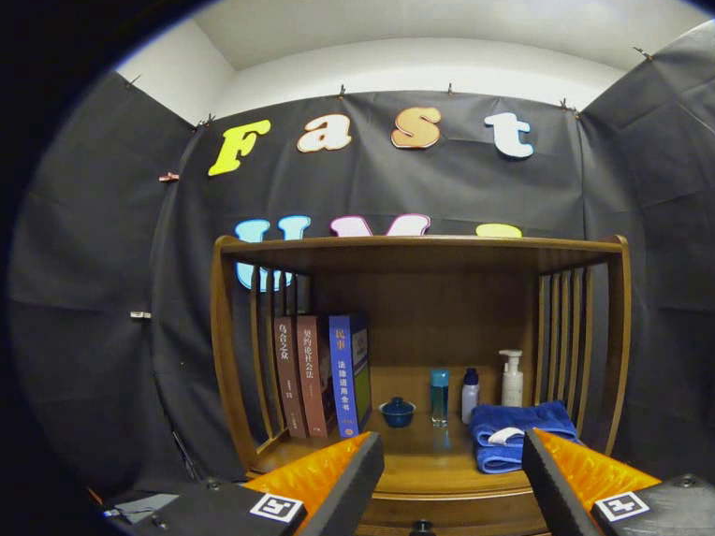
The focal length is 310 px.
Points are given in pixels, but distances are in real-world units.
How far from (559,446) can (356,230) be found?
1042 millimetres

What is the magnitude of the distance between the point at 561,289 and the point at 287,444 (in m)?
0.629

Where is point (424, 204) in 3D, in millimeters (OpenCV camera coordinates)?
(227, -266, 1069)

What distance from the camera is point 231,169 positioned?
128.9 centimetres

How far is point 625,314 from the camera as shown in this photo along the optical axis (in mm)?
268

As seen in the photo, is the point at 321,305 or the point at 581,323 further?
the point at 321,305

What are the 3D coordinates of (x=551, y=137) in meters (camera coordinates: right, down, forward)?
(0.760, -0.697, 1.022)

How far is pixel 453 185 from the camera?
1060 millimetres

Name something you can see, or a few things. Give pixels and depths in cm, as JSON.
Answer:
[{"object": "closed drawer", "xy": [448, 517], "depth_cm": 26.8}, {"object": "countertop", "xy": [419, 468], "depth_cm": 37.5}, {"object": "wooden cabinet", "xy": [419, 369], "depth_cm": 64.9}, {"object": "folded blue towel", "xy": [523, 415], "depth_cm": 40.4}, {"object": "small lidded blue bowl", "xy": [396, 412], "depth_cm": 54.1}]

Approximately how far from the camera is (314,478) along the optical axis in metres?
0.090

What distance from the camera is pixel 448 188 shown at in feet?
3.482

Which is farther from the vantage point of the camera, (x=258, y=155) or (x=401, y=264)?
(x=258, y=155)

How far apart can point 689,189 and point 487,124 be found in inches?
33.48

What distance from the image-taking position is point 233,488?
0.070 meters

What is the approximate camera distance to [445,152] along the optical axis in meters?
1.097

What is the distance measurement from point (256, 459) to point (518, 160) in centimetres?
132.1

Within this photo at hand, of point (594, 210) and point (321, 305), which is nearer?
point (321, 305)

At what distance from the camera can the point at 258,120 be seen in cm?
133.9
